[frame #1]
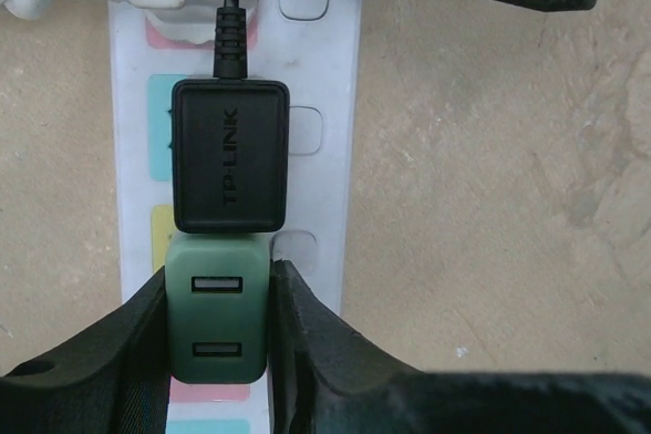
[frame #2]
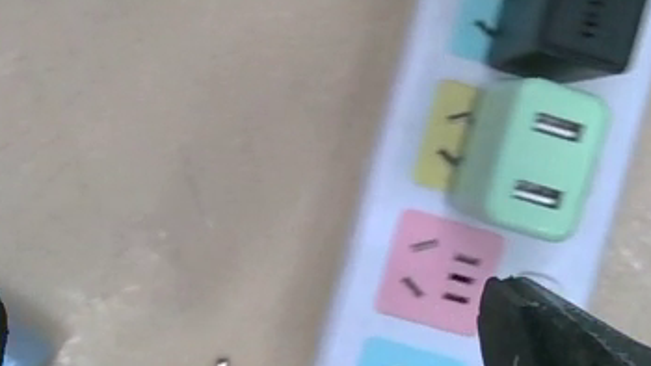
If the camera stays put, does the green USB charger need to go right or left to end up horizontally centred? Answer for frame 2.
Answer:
left
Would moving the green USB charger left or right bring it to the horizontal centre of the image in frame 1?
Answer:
right
